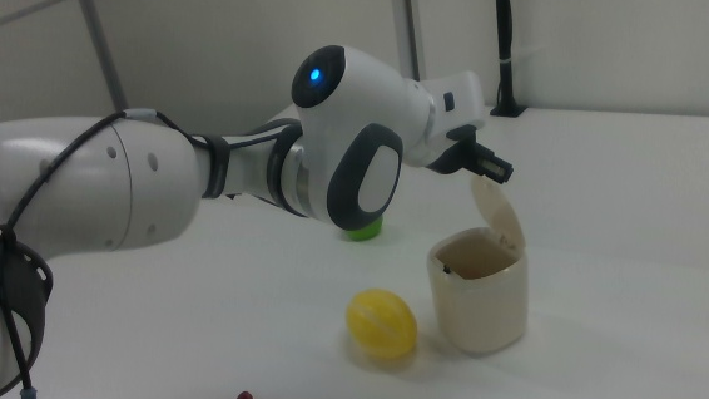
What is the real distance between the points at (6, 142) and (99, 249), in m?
0.105
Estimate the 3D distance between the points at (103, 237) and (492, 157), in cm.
51.8
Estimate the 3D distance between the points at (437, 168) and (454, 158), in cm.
2.4
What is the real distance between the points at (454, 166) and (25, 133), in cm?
47.9
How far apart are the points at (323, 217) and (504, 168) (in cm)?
25.0
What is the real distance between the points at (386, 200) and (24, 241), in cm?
35.5
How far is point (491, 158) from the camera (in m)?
0.955
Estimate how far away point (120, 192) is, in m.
0.578
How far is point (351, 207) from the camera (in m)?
0.762
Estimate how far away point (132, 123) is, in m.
0.607
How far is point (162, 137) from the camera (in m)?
0.613
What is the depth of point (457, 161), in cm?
88.7
